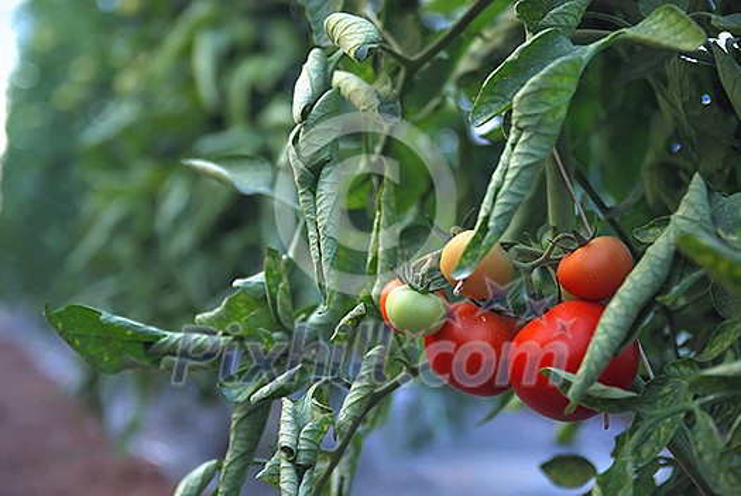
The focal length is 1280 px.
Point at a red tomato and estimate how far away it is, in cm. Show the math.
Location: (563, 355)
Edge pixels: (511, 383), (635, 341)
Apparent size = sqrt((635 - 511)^2 + (383 - 341)^2) = 131 px
True size: about 7.0 cm
Distance = focal length * true size / apparent size = 1280 * 7.0 / 131 = 68.4 cm
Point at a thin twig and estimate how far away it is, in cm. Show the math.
Location: (572, 191)
Edge pixels: (553, 149), (590, 238)
Apparent size = sqrt((590 - 553)^2 + (238 - 149)^2) = 96 px
True size: about 5.8 cm
Distance = focal length * true size / apparent size = 1280 * 5.8 / 96 = 77.3 cm
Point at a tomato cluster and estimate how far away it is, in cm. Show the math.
Location: (501, 338)
Edge pixels: (388, 324), (634, 341)
Apparent size = sqrt((634 - 388)^2 + (341 - 324)^2) = 247 px
True size: about 13.5 cm
Distance = focal length * true size / apparent size = 1280 * 13.5 / 247 = 70.0 cm
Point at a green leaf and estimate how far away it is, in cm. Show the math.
Location: (527, 147)
Edge pixels: (462, 277), (609, 37)
Apparent size = sqrt((609 - 462)^2 + (277 - 37)^2) = 281 px
True size: about 13.8 cm
Distance = focal length * true size / apparent size = 1280 * 13.8 / 281 = 62.9 cm
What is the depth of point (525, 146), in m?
0.63
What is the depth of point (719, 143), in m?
0.82
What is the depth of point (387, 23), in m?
0.97
